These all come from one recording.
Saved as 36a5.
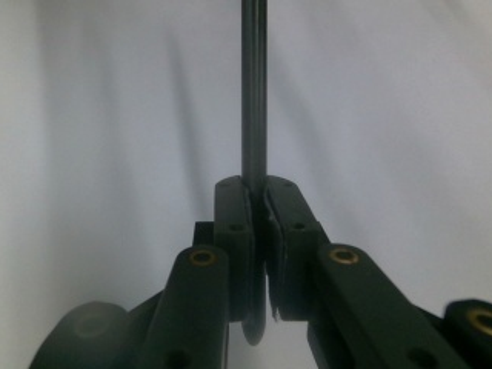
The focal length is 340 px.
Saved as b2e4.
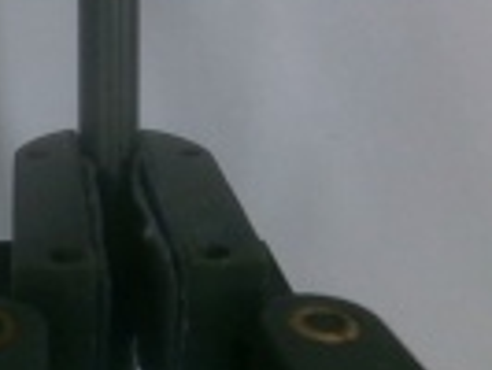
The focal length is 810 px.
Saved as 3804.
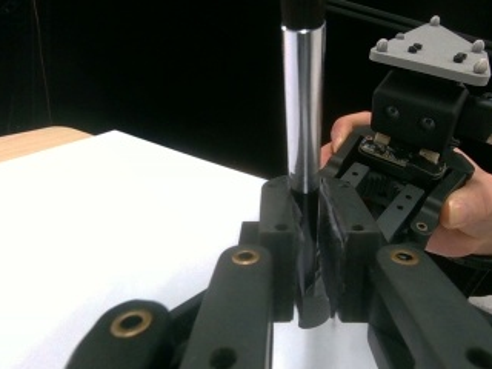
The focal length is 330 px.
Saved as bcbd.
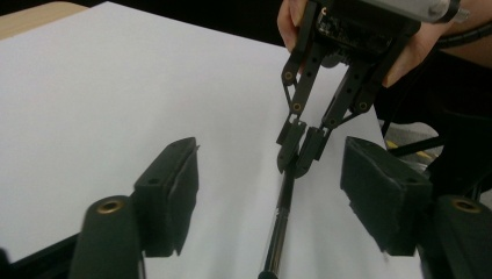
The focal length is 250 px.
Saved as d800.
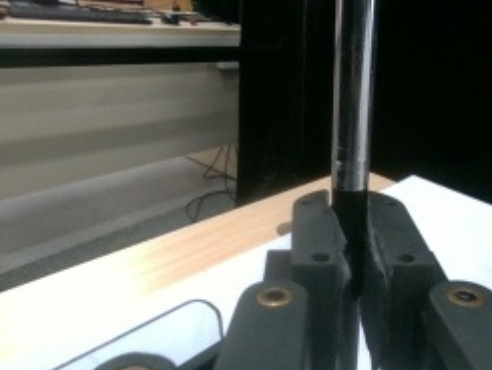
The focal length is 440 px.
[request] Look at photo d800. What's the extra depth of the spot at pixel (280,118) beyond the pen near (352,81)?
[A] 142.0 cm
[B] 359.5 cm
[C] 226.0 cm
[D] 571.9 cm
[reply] [A] 142.0 cm
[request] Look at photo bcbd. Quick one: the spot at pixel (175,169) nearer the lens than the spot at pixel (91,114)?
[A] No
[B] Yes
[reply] [B] Yes
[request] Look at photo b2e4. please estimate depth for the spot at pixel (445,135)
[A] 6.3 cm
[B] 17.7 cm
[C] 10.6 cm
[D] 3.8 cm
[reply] [B] 17.7 cm
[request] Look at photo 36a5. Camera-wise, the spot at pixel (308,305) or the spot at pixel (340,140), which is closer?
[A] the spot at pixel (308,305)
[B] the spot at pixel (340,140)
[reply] [A] the spot at pixel (308,305)
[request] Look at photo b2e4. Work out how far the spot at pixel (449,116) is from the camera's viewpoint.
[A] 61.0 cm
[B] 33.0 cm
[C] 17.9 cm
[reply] [C] 17.9 cm
